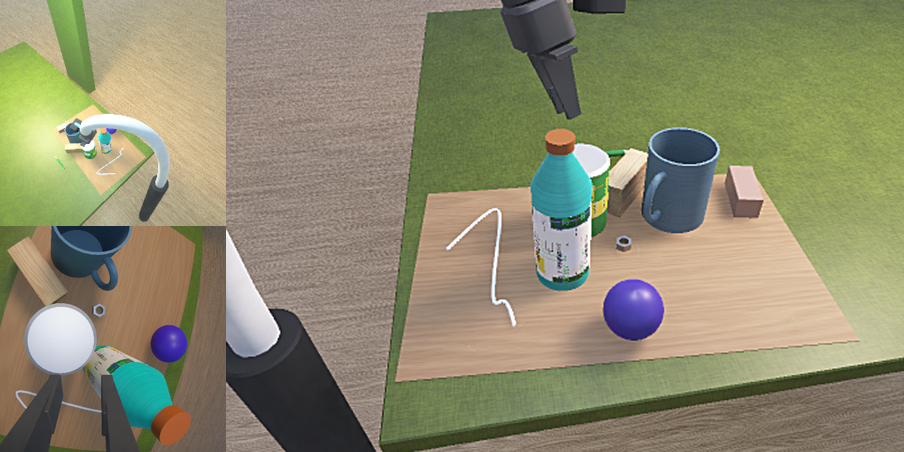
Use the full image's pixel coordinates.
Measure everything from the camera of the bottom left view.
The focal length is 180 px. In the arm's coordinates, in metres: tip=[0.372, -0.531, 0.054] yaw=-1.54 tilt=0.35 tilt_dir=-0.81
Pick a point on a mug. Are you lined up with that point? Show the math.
Mug: at (88, 241)
Spot straight below the gripper: (69, 359)
Error right in the picture: about 0.045 m
Error up in the picture: about 0.172 m
Picture right, in the arm's axes = (cos(yaw), sin(yaw)) = (cos(-1.54), sin(-1.54)) = (0.031, -1.000)
Picture up, in the arm's axes = (-sin(yaw), cos(yaw)) = (1.000, 0.031)
Move = error right * picture right + error up * picture up = 0.045 * (0.031, -1.000) + 0.172 * (1.000, 0.031) = (0.173, -0.040) m
Goal = tip + move = (0.372, -0.531) + (0.173, -0.040) = (0.545, -0.571) m
Length of the move = sqrt(0.173^2 + (-0.040)^2) = 0.178 m
Lined up (within 0.02 m)? 0.178 >= 0.02, so no
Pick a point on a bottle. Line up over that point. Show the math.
Bottle: at (139, 393)
Spot straight below the gripper: (69, 359)
Error right in the picture: about 0.053 m
Error up in the picture: about -0.023 m
Picture right, in the arm's axes = (cos(yaw), sin(yaw)) = (cos(-1.54), sin(-1.54)) = (0.031, -1.000)
Picture up, in the arm's axes = (-sin(yaw), cos(yaw)) = (1.000, 0.031)
Move = error right * picture right + error up * picture up = 0.053 * (0.031, -1.000) + (-0.023) * (1.000, 0.031) = (-0.021, -0.054) m
Goal = tip + move = (0.372, -0.531) + (-0.021, -0.054) = (0.351, -0.585) m
Length of the move = sqrt((-0.021)^2 + (-0.054)^2) = 0.058 m
Lined up already (within 0.02 m)? 0.058 >= 0.02, so no
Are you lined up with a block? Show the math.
Block: at (38, 271)
Spot straight below the gripper: (69, 359)
Error right in the picture: about -0.033 m
Error up in the picture: about 0.102 m
Picture right, in the arm's axes = (cos(yaw), sin(yaw)) = (cos(-1.54), sin(-1.54)) = (0.031, -1.000)
Picture up, in the arm's axes = (-sin(yaw), cos(yaw)) = (1.000, 0.031)
Move = error right * picture right + error up * picture up = -0.033 * (0.031, -1.000) + 0.102 * (1.000, 0.031) = (0.101, 0.036) m
Goal = tip + move = (0.372, -0.531) + (0.101, 0.036) = (0.473, -0.495) m
Length of the move = sqrt(0.101^2 + 0.036^2) = 0.107 m
Lined up (within 0.02 m)? 0.107 >= 0.02, so no
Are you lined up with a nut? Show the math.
Nut: at (102, 309)
Spot straight below the gripper: (69, 359)
Error right in the picture: about 0.066 m
Error up in the picture: about 0.054 m
Picture right, in the arm's axes = (cos(yaw), sin(yaw)) = (cos(-1.54), sin(-1.54)) = (0.031, -1.000)
Picture up, in the arm's axes = (-sin(yaw), cos(yaw)) = (1.000, 0.031)
Move = error right * picture right + error up * picture up = 0.066 * (0.031, -1.000) + 0.054 * (1.000, 0.031) = (0.056, -0.064) m
Goal = tip + move = (0.372, -0.531) + (0.056, -0.064) = (0.428, -0.595) m
Length of the move = sqrt(0.056^2 + (-0.064)^2) = 0.085 m
Lined up (within 0.02 m)? 0.085 >= 0.02, so no
